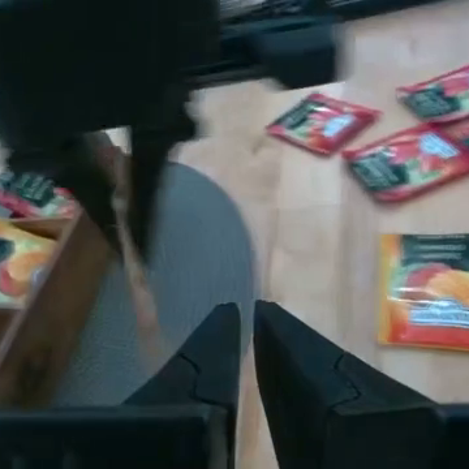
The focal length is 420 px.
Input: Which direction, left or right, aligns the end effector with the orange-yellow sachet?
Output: right
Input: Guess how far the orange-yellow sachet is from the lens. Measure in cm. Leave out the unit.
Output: 22.0
